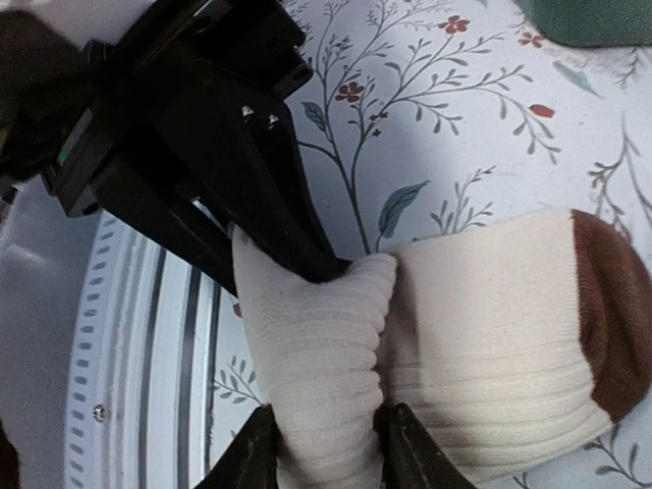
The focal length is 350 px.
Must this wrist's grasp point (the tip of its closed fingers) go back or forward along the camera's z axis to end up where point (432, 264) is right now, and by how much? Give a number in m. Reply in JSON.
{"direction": "forward", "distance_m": 0.019}

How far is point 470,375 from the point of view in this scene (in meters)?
0.089

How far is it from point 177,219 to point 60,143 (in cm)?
4.9

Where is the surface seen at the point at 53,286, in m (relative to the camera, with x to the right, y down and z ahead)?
(-0.226, 0.037, 0.223)

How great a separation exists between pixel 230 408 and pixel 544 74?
202 mm

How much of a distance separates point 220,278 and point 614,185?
0.475 ft

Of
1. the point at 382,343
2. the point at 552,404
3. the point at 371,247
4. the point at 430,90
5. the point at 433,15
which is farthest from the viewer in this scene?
the point at 433,15

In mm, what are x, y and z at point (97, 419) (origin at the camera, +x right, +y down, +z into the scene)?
(-123, 95, 141)

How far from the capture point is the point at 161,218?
0.092 meters

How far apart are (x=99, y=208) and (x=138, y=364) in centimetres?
8.9

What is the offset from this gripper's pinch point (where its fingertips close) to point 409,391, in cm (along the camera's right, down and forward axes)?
(2.3, -0.7, 0.3)

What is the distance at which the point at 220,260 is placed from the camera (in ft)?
0.326

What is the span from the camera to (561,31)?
12.1cm

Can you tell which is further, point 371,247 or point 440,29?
point 440,29

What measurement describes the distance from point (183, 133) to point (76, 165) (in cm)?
4.2

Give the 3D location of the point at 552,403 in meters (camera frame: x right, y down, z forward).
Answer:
(0.062, 0.045, 0.075)

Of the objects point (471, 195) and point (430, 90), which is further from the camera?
point (430, 90)

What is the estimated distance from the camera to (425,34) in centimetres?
16.9

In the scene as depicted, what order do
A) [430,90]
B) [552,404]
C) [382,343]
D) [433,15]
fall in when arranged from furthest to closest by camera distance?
[433,15] → [430,90] → [382,343] → [552,404]

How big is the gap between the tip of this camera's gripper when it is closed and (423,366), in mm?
32

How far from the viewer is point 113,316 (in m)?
0.173

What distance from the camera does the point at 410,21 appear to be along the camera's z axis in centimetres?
17.9

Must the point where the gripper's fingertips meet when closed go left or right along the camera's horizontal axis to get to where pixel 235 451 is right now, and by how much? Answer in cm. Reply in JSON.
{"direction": "left", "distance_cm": 2.2}

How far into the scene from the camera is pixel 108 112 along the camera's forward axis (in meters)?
0.079

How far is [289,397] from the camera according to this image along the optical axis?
7.6 centimetres

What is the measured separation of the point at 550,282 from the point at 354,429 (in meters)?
0.071

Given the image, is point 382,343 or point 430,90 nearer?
point 382,343
